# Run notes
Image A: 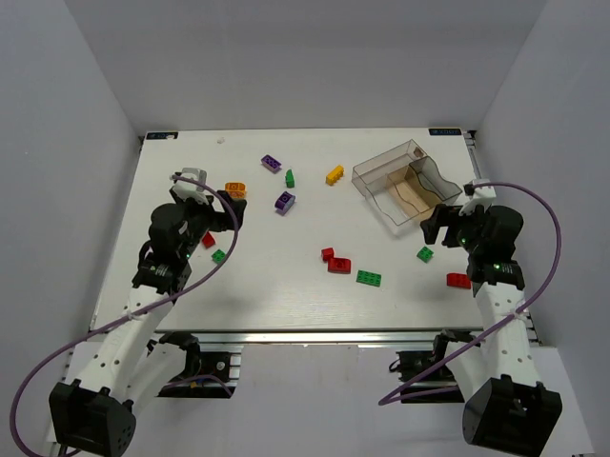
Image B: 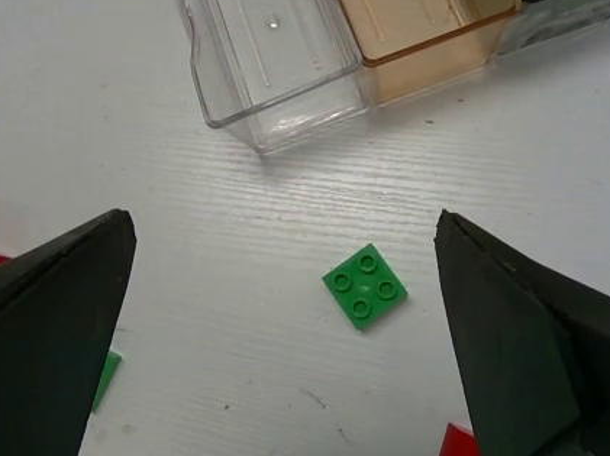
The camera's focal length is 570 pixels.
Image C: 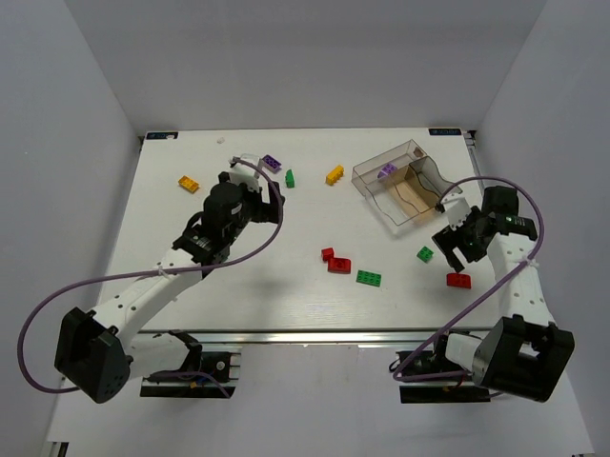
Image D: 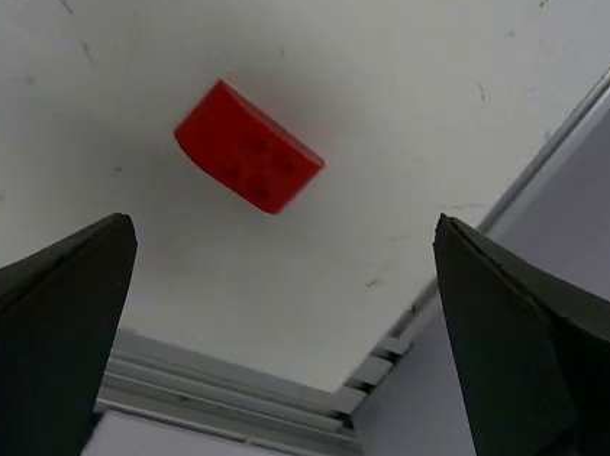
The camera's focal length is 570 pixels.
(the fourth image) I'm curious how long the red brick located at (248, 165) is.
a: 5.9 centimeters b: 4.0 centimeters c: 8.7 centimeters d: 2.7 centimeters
a
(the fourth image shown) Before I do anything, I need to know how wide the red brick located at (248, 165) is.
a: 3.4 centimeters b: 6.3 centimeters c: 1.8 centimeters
a
